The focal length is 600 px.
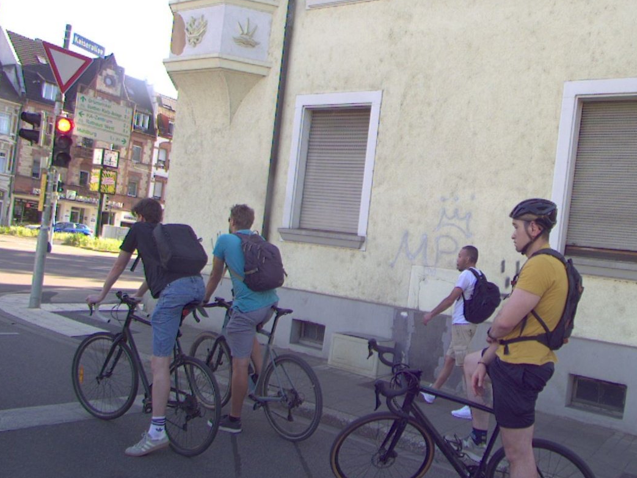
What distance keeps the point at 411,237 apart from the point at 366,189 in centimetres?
94

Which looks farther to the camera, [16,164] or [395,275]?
[16,164]

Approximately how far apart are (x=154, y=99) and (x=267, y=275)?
70.5 meters

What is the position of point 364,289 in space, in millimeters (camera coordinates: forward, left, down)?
(8076, -640, 654)

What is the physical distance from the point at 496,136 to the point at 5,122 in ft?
198

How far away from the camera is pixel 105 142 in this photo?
37.8 ft

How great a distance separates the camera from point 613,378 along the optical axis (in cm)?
591

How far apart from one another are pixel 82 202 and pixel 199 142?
55.6 metres

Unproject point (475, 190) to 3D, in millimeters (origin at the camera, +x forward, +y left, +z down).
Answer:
(7199, -1922, -574)

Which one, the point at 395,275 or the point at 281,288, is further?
the point at 395,275

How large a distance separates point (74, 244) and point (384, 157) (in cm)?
3006

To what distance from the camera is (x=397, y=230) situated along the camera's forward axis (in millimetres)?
7843

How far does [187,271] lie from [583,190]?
4465 millimetres

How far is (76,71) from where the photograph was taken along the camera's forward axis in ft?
36.2

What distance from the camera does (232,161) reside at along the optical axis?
993 centimetres

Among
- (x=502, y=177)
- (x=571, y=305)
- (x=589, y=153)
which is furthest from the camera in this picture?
(x=502, y=177)

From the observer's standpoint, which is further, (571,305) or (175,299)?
(175,299)

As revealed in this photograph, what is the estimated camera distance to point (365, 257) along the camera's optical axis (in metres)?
8.13

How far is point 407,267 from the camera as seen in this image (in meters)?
7.71

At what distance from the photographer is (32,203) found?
198ft

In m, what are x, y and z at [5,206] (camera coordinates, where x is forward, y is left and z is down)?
(58.86, 27.76, -2.66)

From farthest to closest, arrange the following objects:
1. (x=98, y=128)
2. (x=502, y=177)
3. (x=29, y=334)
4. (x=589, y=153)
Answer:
(x=98, y=128) > (x=29, y=334) > (x=502, y=177) > (x=589, y=153)

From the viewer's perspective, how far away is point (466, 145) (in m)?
7.30
